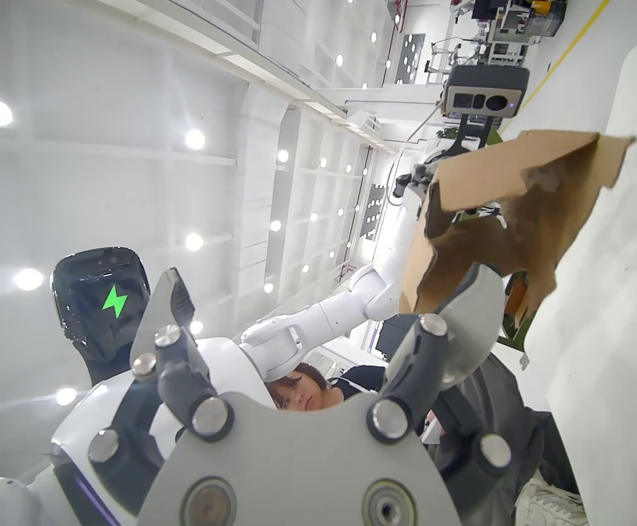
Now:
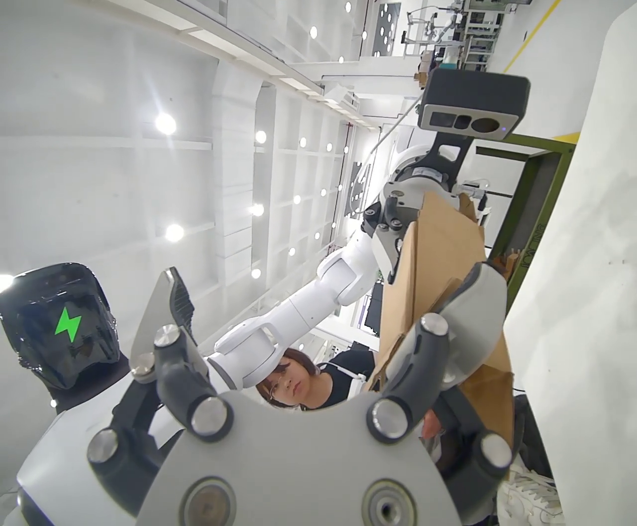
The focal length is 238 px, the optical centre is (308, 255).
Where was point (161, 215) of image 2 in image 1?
[183, 224]
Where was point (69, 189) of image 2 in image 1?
[101, 194]
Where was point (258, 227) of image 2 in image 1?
[274, 242]
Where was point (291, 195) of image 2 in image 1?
[308, 212]
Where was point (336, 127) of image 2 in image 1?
[356, 149]
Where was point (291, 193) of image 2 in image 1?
[308, 210]
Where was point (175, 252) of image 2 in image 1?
[192, 261]
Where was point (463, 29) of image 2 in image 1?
[486, 59]
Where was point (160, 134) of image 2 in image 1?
[189, 148]
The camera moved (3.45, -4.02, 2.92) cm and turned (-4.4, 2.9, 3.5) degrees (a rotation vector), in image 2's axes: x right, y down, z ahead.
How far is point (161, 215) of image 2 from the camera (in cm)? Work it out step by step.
Match in image 1: (183, 224)
Lens distortion: small
Without the rotation = (183, 224) rotated by (4.4, -2.9, -3.5) degrees = (163, 212)
Disparity in y = 212 − 215 = -3 px, too small to triangulate
Depth by eye ≈ 360.5 cm
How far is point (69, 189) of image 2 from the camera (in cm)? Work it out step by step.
Match in image 1: (101, 194)
Lens distortion: too large to triangulate
Depth by eye ≈ 271.5 cm
